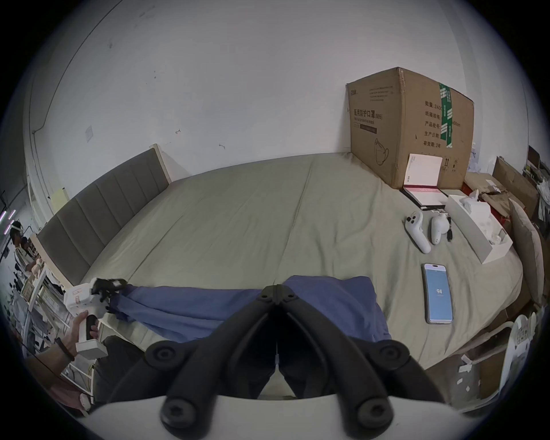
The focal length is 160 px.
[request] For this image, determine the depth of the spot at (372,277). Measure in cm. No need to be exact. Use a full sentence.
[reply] The camera sees the spot at (372,277) at a depth of 29 centimetres.
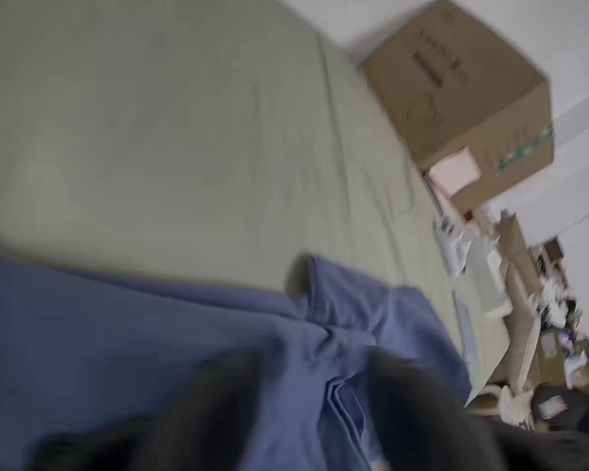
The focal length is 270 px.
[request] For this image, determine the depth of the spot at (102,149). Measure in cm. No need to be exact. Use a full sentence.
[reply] The camera sees the spot at (102,149) at a depth of 15 centimetres.
